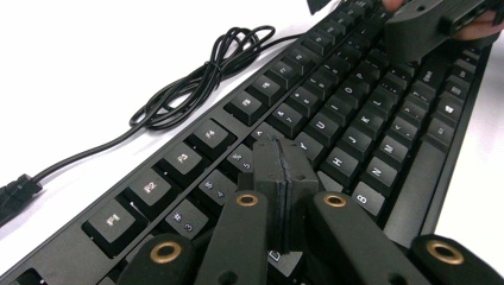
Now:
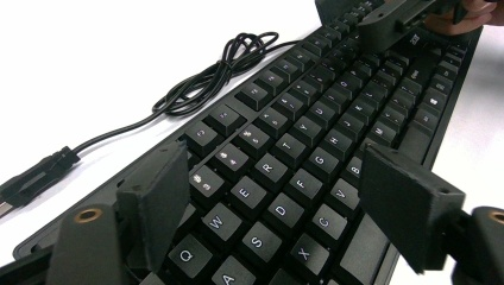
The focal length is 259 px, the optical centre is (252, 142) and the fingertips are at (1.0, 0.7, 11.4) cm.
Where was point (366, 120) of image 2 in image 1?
[374, 135]
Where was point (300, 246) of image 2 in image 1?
out of view
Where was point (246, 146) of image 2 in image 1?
[235, 172]
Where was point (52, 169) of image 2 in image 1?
[6, 204]
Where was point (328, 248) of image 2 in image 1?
out of view
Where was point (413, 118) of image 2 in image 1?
[426, 130]
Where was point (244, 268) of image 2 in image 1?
out of view
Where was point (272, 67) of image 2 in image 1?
[267, 70]
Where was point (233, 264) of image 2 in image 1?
out of view
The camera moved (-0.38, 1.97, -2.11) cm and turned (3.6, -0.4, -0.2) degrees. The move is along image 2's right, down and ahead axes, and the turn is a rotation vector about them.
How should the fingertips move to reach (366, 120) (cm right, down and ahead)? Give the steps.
Match in image 1: (374, 135)
Lens distortion: small
Corrected for the turn = (374, 135) rotated by (-3.6, 0.4, 0.2) degrees = (376, 152)
Shift in y = 152 − 120 = 32 px
Pixels from centre = 152 − 142 = 10 px
Depth = (focal length × move down − pixels from centre × move ahead) / shift = (259 × 1.97 − 10 × (-2.11)) / 32 = (510.23 − (-21.1)) / 32 = 531.33 / 32 = 16.6 cm
Right of the camera = (x − centre x) × depth / focal length = (366 − 252) × 16.6 / 259 = 7.3 cm
Down from the camera = (y − centre y) × depth / focal length = (120 − 142) × 16.6 / 259 = -1.4 cm
From the fingertips = (right, down, depth) − fingertips = (7.3, -1.4, 16.6) − (1.0, 0.7, 11.4) = (6.3, -2.1, 5.2) cm
Would the fingertips close on that exact spot? no
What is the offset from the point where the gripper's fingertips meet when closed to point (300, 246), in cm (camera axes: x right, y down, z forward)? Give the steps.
Match in image 1: out of view, so can't triangulate
Depth by eye ≈ 11.3 cm
Right of the camera = (x − centre x) × depth / focal length = (300 − 252) × 11.3 / 259 = 2.1 cm
Down from the camera = (y − centre y) × depth / focal length = (246 − 142) × 11.3 / 259 = 4.5 cm
From the fingertips = (right, down, depth) − fingertips = (2.1, 4.5, 11.3) − (1.0, 0.7, 11.4) = (1.1, 3.8, -0.1) cm
Would the fingertips close on that exact spot? no
